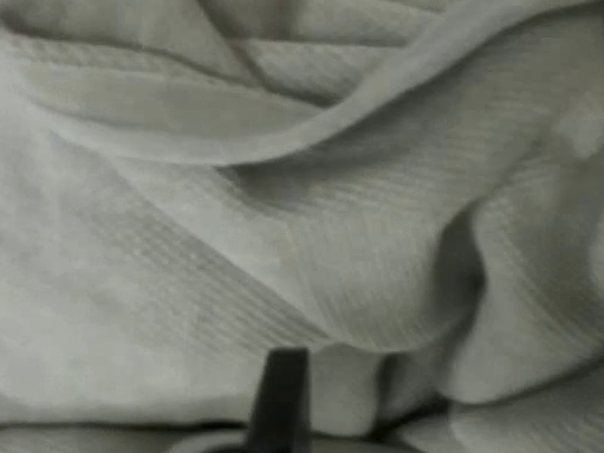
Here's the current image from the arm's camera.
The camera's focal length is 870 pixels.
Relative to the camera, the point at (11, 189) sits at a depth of twenty-three centimetres.
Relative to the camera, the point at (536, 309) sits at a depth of twenty centimetres.
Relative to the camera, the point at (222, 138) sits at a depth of twenty centimetres.
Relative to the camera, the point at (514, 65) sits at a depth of nineteen centimetres.
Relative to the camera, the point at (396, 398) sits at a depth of twenty-four centimetres.
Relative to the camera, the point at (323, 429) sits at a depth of twenty-four centimetres.
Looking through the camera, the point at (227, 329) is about twenty-two centimetres away.
